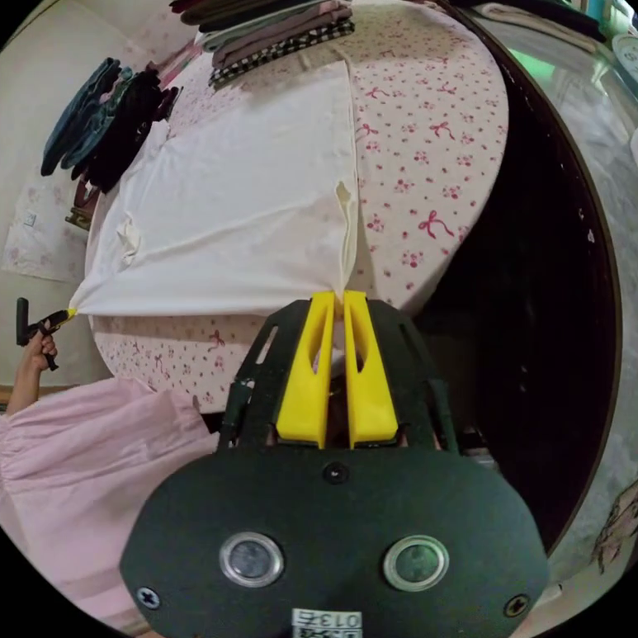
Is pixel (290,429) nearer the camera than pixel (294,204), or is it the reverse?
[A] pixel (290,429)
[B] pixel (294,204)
[A] pixel (290,429)

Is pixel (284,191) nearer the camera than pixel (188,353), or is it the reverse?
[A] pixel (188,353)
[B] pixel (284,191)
[B] pixel (284,191)

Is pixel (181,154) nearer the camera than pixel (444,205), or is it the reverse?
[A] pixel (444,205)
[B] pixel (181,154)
[A] pixel (444,205)

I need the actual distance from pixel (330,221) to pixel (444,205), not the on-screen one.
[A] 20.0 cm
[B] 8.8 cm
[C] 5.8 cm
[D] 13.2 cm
[D] 13.2 cm

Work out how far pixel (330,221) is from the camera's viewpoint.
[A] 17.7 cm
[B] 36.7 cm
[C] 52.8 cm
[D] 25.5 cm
[D] 25.5 cm

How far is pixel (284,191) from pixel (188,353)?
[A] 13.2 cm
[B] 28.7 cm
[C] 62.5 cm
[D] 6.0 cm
[B] 28.7 cm

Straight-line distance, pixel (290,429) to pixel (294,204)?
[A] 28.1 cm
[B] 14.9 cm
[A] 28.1 cm

